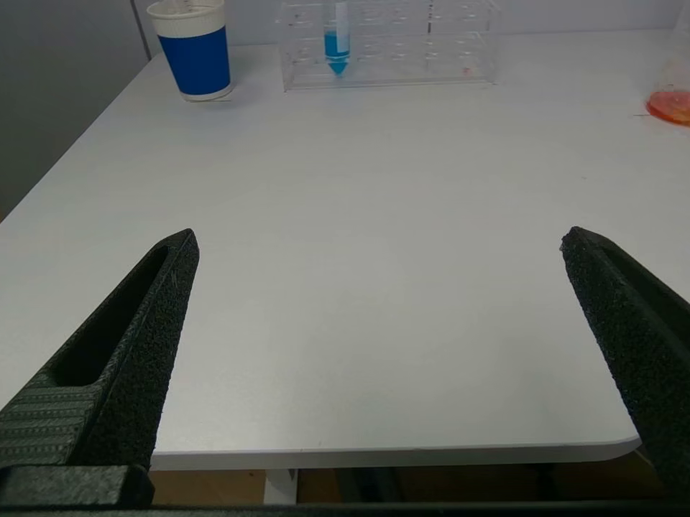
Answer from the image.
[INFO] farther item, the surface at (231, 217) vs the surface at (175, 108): surface at (175, 108)
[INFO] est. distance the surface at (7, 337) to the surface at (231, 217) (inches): 6.3
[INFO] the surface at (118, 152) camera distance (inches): 17.4
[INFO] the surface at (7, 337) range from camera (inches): 11.0
